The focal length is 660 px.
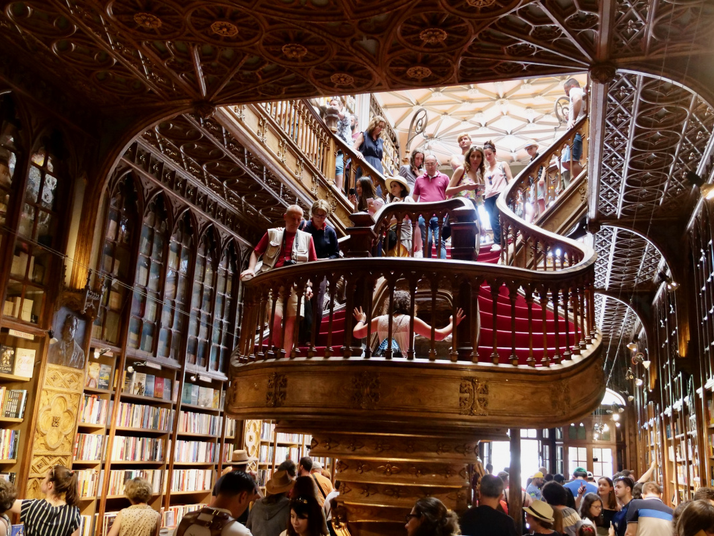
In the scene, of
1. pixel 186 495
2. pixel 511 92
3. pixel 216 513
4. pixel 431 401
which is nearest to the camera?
pixel 216 513

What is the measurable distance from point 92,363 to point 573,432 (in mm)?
15124

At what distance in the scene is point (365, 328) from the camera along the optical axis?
177 inches

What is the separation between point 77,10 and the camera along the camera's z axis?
15.5 feet

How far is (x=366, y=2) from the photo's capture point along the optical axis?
175 inches

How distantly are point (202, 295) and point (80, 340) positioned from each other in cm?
226

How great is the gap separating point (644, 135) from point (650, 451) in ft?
30.6

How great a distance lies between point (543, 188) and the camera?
349 inches

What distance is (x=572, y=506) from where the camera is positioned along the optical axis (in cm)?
488

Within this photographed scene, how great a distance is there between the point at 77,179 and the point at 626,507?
17.6 ft

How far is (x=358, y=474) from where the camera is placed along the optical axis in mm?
4619

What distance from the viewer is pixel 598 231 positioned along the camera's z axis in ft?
27.4

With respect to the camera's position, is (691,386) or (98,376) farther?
(691,386)

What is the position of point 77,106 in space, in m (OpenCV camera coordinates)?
(-2.56, -1.48, 6.09)

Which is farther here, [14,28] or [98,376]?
[98,376]

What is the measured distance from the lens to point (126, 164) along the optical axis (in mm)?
6715

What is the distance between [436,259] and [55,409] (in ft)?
11.9

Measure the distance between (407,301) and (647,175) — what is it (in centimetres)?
291

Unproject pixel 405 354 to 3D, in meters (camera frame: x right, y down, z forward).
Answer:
(0.32, 0.57, 4.33)

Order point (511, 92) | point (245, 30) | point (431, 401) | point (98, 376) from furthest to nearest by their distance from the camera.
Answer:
point (511, 92), point (98, 376), point (245, 30), point (431, 401)

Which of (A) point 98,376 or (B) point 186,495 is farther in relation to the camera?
(B) point 186,495

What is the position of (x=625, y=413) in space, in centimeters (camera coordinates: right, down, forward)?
(713, 386, 1723)

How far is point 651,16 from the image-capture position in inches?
174
